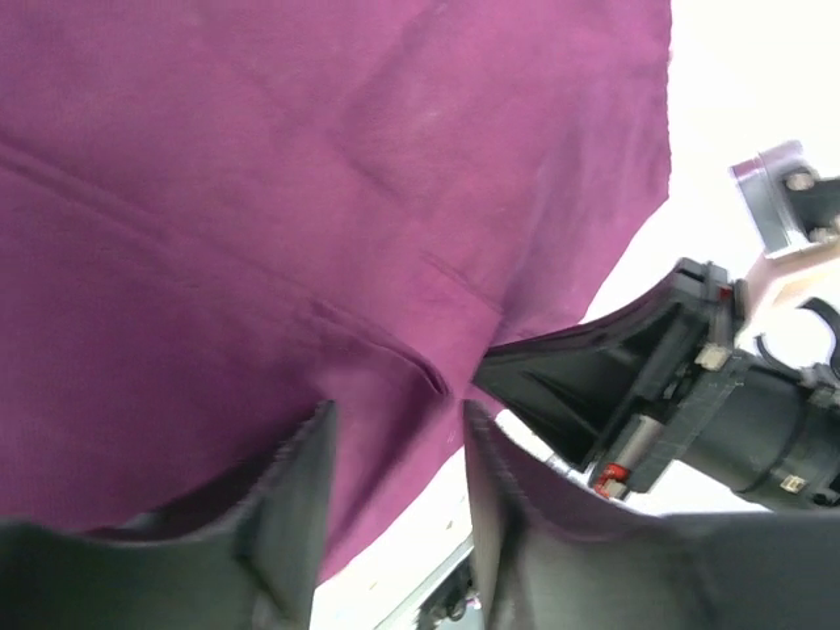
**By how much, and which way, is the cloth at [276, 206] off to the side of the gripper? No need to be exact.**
0.03 metres left.

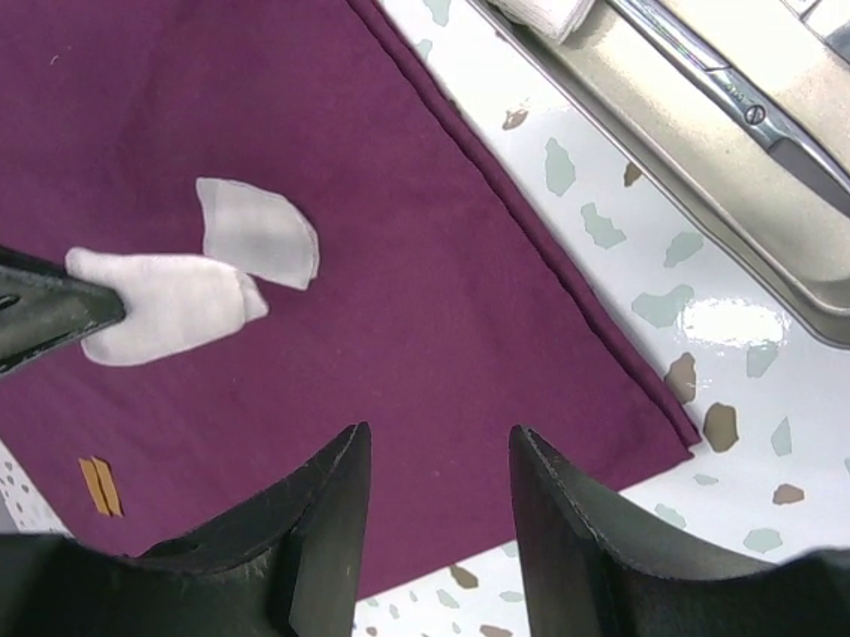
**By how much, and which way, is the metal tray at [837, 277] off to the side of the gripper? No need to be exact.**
0.12 metres right.

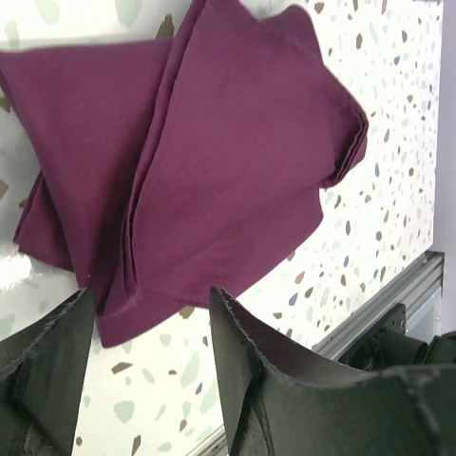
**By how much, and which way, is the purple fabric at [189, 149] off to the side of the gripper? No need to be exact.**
0.02 metres right.

